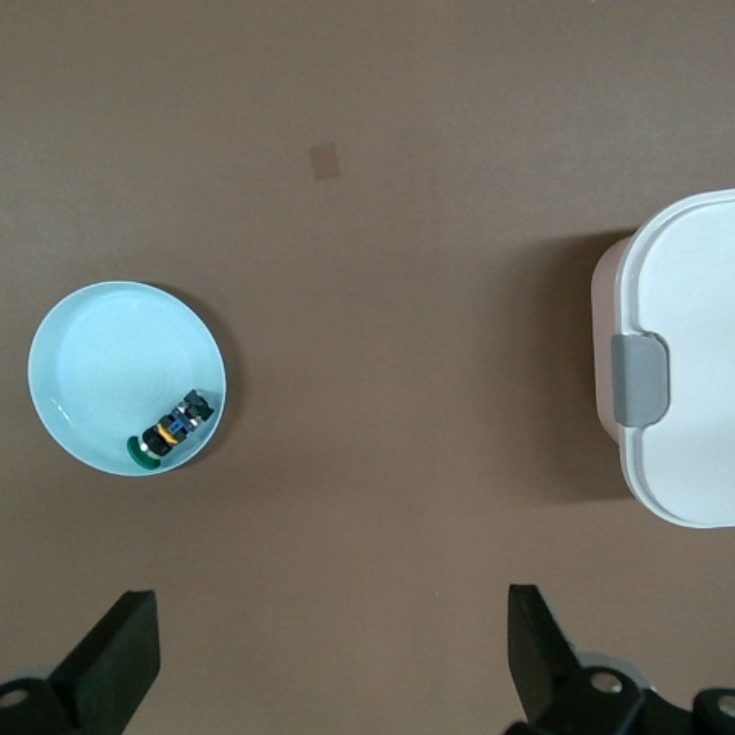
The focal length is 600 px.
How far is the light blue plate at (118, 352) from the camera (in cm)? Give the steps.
Physical span ≈ 18.6 cm
Opposite edges: (37, 334), (217, 423)
Span in the image = √((217 − 37)² + (423 − 334)²) = 201 px
Depth = focal length × physical span ÷ span in the image = 600 × 18.6 ÷ 201 = 55.5 cm
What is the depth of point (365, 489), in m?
0.587
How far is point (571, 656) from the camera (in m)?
0.116
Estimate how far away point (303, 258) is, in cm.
54.7
